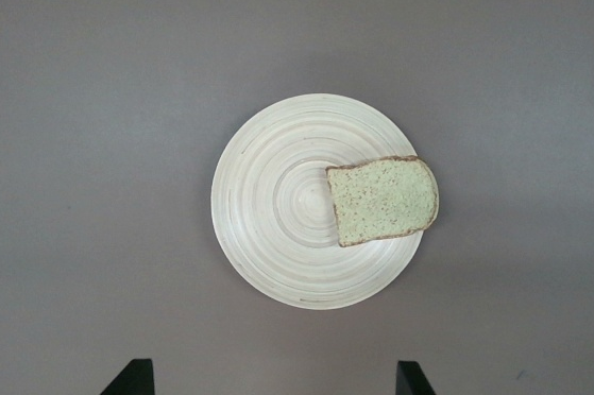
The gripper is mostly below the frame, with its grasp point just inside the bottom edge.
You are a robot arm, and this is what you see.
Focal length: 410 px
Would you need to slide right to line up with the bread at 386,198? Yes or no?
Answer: yes
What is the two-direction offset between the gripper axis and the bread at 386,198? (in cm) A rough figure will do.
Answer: You'd move 13 centimeters to the right and 7 centimeters up.
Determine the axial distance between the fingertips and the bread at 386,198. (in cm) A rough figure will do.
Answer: Something like 41 centimeters.
